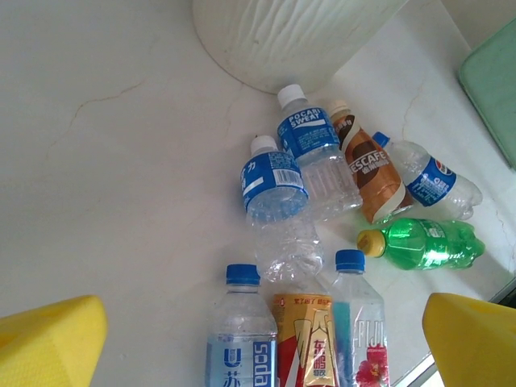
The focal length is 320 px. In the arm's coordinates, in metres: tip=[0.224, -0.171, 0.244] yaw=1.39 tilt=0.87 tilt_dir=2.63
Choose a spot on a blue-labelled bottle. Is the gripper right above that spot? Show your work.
Blue-labelled bottle: pixel (287, 243)
Where the gripper would land: (176, 314)
Error right in the picture ≈ 0.089 m
Error up in the picture ≈ 0.060 m
Picture right, in the arm's axes = (cos(yaw), sin(yaw)) = (cos(1.39), sin(1.39)) = (0.180, 0.984)
Picture up, in the arm's axes = (-sin(yaw), cos(yaw)) = (-0.984, 0.180)
Move = error right × picture right + error up × picture up = 0.089 × (0.180, 0.984) + 0.060 × (-0.984, 0.180) = (-0.043, 0.098) m
Target = tip + move = (0.224, -0.171) + (-0.043, 0.098) = (0.181, -0.073) m
Distance to move = √((-0.043)² + 0.098²) = 0.107 m
Lined up (within 0.02 m)? 0.107 ≥ 0.02, so no
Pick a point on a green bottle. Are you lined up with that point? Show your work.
Green bottle: pixel (414, 243)
Where the gripper would land: (176, 314)
Error right in the picture ≈ 0.246 m
Error up in the picture ≈ 0.069 m
Picture right, in the arm's axes = (cos(yaw), sin(yaw)) = (cos(1.39), sin(1.39)) = (0.180, 0.984)
Picture up, in the arm's axes = (-sin(yaw), cos(yaw)) = (-0.984, 0.180)
Move = error right × picture right + error up × picture up = 0.246 × (0.180, 0.984) + 0.069 × (-0.984, 0.180) = (-0.024, 0.254) m
Target = tip + move = (0.224, -0.171) + (-0.024, 0.254) = (0.200, 0.083) m
Distance to move = √((-0.024)² + 0.254²) = 0.255 m
Lined up (within 0.02 m)? 0.255 ≥ 0.02, so no
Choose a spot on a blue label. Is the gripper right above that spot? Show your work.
Blue label: pixel (307, 131)
Where the gripper would land: (176, 314)
Error right in the picture ≈ 0.117 m
Error up in the picture ≈ 0.183 m
Picture right, in the arm's axes = (cos(yaw), sin(yaw)) = (cos(1.39), sin(1.39)) = (0.180, 0.984)
Picture up, in the arm's axes = (-sin(yaw), cos(yaw)) = (-0.984, 0.180)
Move = error right × picture right + error up × picture up = 0.117 × (0.180, 0.984) + 0.183 × (-0.984, 0.180) = (-0.159, 0.148) m
Target = tip + move = (0.224, -0.171) + (-0.159, 0.148) = (0.065, -0.023) m
Distance to move = √((-0.159)² + 0.148²) = 0.217 m
Lined up (within 0.02 m)? 0.217 ≥ 0.02, so no
